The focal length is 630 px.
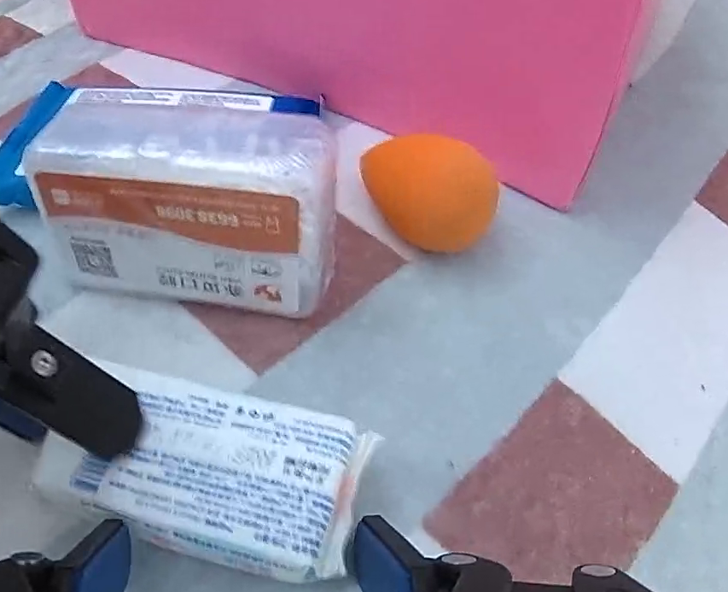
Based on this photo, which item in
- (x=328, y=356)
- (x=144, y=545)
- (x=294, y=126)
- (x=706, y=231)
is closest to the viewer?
(x=144, y=545)

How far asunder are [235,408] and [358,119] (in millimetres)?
158

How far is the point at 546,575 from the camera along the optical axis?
159 millimetres

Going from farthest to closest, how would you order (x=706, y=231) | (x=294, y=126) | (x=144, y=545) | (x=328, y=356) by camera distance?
(x=706, y=231) → (x=328, y=356) → (x=294, y=126) → (x=144, y=545)

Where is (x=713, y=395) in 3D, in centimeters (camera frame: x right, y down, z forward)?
(12.7, 3.0, 20.3)

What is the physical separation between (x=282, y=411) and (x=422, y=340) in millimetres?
62

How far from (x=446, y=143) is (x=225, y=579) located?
15.1 centimetres

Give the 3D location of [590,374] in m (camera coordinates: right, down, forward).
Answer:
(0.076, 0.024, 0.201)

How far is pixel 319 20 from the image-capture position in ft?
0.789

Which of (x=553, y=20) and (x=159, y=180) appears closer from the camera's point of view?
(x=159, y=180)

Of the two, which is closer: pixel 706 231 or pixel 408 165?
pixel 408 165

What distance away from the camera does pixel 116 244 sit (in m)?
0.183

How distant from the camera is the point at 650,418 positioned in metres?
0.194

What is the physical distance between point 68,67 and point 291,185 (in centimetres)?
21.1

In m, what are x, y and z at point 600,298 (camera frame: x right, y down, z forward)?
(0.087, -0.001, 0.222)

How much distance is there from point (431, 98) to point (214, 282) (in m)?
0.116

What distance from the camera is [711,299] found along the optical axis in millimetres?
230

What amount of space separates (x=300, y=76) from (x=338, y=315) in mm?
121

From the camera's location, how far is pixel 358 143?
10.31 inches

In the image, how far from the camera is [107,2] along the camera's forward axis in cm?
28.7

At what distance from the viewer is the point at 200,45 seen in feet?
0.926

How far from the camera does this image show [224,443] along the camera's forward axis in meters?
0.149

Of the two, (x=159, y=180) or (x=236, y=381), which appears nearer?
(x=159, y=180)
